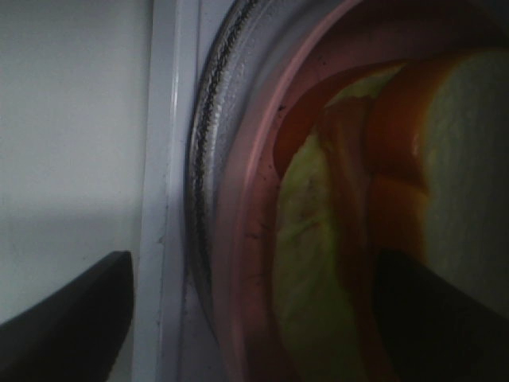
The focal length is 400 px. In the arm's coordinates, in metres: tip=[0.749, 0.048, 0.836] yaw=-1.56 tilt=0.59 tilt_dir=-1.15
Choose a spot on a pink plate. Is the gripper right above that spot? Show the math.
Pink plate: pixel (243, 238)
Spot straight below the gripper: (213, 253)
Offset right in the image ≈ -0.006 m, after correcting for the viewing angle (in raw pixels, the point is right of the landing spot)
Offset up in the image ≈ 0.015 m
Image right, in the arm's axes = (cos(yaw), sin(yaw)) = (cos(-1.56), sin(-1.56)) = (0.011, -1.000)
Image up, in the arm's axes = (-sin(yaw), cos(yaw)) = (1.000, 0.011)
Move = offset right × image right + offset up × image up = -0.006 × (0.011, -1.000) + 0.015 × (1.000, 0.011) = (0.015, 0.006) m
Goal = tip + move = (0.749, 0.048) + (0.015, 0.006) = (0.764, 0.054) m
Length of the move = √(0.015² + 0.006²) = 0.016 m
Lined up (within 0.02 m)? 0.016 < 0.02, so yes
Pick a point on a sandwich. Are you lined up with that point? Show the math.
Sandwich: pixel (359, 184)
Spot straight below the gripper: (213, 253)
Offset right in the image ≈ 0.045 m
Offset up in the image ≈ 0.026 m
Image right, in the arm's axes = (cos(yaw), sin(yaw)) = (cos(-1.56), sin(-1.56)) = (0.011, -1.000)
Image up, in the arm's axes = (-sin(yaw), cos(yaw)) = (1.000, 0.011)
Move = offset right × image right + offset up × image up = 0.045 × (0.011, -1.000) + 0.026 × (1.000, 0.011) = (0.026, -0.045) m
Goal = tip + move = (0.749, 0.048) + (0.026, -0.045) = (0.775, 0.003) m
Length of the move = √(0.026² + (-0.045)²) = 0.052 m
Lined up (within 0.02 m)? 0.052 ≥ 0.02, so no
